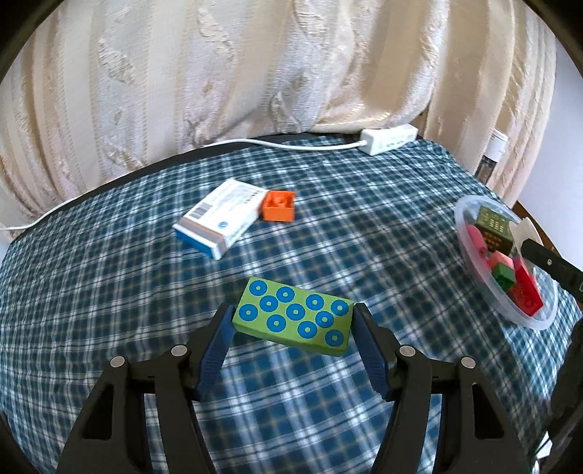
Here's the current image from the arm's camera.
how far away is point (379,258) from the camera in this shot
Use centimeters. Roughly is fine. Digits only. -> 22
Find the real distance, not the image one, between point (336,93) and point (425,236). Use centimeters. Roughly is fine. Digits only. -> 33
From the camera's point of view, is point (343,231) or point (336,93) farther away? -> point (336,93)
